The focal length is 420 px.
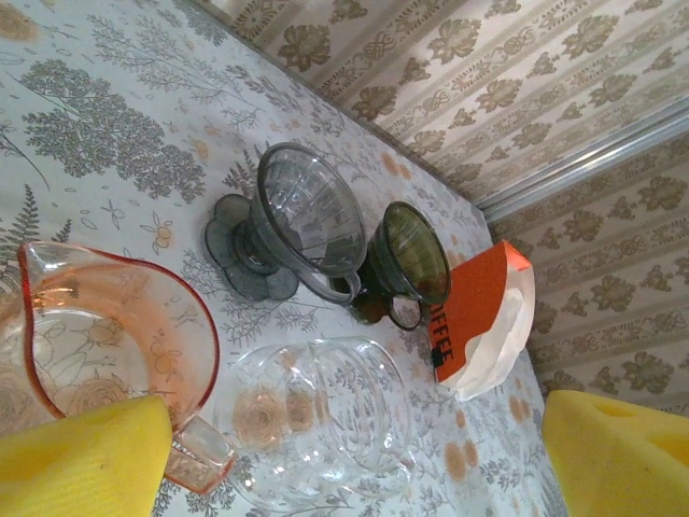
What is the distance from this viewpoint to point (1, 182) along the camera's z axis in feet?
0.756

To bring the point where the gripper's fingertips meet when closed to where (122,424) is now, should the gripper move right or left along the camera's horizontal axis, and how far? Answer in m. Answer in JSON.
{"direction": "left", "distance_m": 0.044}

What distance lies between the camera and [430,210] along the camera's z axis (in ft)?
2.209

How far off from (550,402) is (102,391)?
0.228 meters

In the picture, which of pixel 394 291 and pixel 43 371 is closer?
pixel 43 371

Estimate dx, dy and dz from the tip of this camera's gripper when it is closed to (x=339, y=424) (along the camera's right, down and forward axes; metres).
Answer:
(-0.009, 0.103, 0.253)

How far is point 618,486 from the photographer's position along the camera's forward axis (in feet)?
0.225

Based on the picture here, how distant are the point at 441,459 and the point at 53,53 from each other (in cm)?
48.5

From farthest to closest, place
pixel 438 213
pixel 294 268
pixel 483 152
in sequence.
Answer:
pixel 483 152 → pixel 438 213 → pixel 294 268

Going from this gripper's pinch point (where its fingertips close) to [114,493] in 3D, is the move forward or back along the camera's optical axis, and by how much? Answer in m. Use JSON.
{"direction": "back", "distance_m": 0.020}

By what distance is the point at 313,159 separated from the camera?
325 mm

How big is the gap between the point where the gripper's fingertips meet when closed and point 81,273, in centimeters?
15.2

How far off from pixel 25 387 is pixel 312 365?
7.72 inches

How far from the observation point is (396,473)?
361 millimetres

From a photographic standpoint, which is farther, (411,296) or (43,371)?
(411,296)

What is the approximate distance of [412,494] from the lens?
0.380m

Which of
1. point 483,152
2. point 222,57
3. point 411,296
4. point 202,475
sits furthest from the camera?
point 483,152

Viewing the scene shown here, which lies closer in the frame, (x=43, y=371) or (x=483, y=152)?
(x=43, y=371)

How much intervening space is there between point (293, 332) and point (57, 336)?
170 mm

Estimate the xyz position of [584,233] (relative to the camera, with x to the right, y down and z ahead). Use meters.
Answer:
(0.453, -0.050, 0.799)

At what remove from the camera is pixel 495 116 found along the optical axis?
69.2cm

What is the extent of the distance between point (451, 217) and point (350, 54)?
32.4 centimetres

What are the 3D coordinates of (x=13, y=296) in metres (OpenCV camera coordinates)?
(-0.169, 0.019, 0.210)

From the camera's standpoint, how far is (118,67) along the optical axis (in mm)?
321

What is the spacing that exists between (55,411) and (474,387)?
435 millimetres

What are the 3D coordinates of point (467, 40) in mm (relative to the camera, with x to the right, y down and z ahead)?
(158, -290, 551)

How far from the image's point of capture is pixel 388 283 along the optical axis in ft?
1.261
